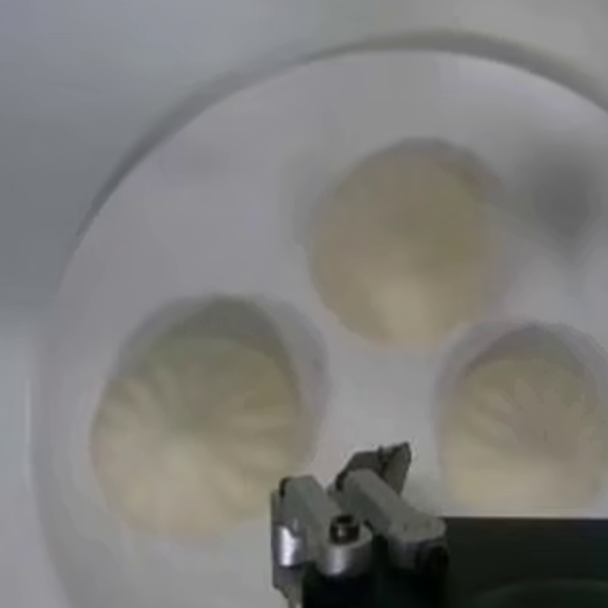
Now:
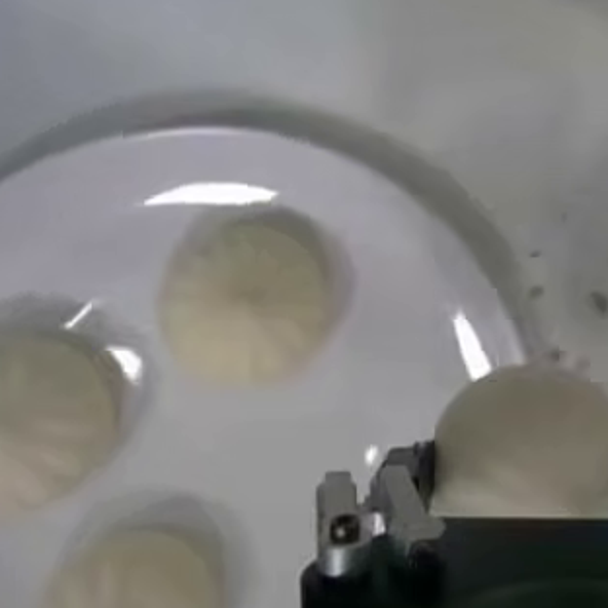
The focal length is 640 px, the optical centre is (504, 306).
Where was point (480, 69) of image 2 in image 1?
out of view
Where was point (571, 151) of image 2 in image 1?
out of view
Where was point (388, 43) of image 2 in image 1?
out of view
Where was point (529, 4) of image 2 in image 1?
out of view
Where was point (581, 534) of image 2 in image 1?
on the gripper
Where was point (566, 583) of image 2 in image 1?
on the gripper
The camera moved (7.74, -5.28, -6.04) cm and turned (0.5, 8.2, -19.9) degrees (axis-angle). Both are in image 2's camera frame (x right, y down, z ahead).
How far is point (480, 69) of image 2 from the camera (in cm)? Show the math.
In image 1: out of view, so can't triangulate
Depth ≈ 38.7 cm
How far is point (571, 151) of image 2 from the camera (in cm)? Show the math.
In image 1: out of view, so can't triangulate
Depth ≈ 40.9 cm
